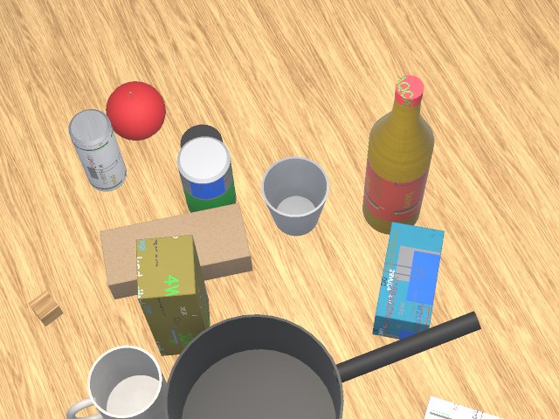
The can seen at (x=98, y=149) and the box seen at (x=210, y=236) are 0.6ft apart.
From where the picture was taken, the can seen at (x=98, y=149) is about 4.3ft away.
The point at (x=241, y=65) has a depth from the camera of 5.0ft.
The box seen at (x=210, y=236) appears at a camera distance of 4.4ft.
